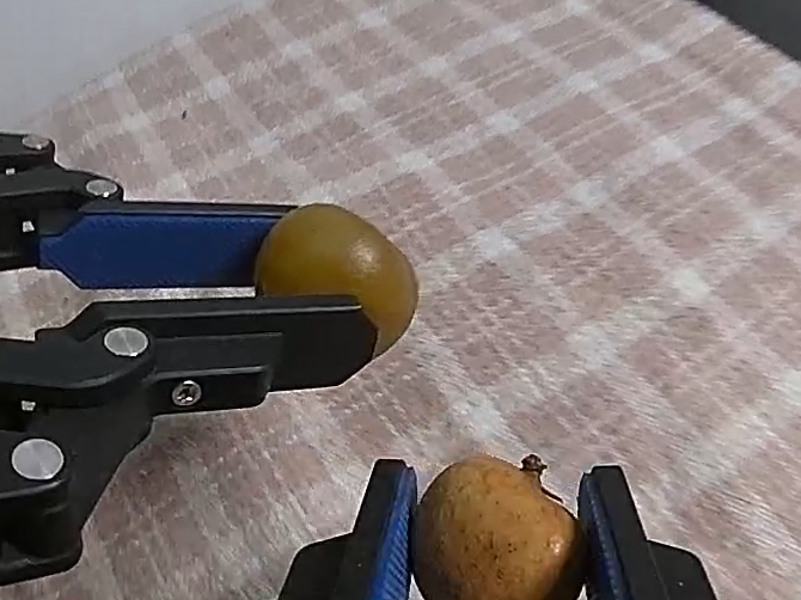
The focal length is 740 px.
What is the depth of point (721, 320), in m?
0.22
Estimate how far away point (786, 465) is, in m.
0.19
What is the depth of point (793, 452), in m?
0.19
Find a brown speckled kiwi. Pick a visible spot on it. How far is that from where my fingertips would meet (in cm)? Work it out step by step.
Where the fingertips would meet: pixel (496, 503), depth ≈ 12.9 cm
Brown speckled kiwi: pixel (500, 549), depth ≈ 10.1 cm
Forward = object depth - fingertip depth = 10.1 - 12.9 = -2.8 cm
Right of the fingertips ≈ 0.0 cm
Down from the fingertips ≈ -0.1 cm
Distance = sqrt(forward^2 + right^2 + down^2) = sqrt((-2.8)^2 + 0.0^2 + (-0.1)^2) = 2.8 cm
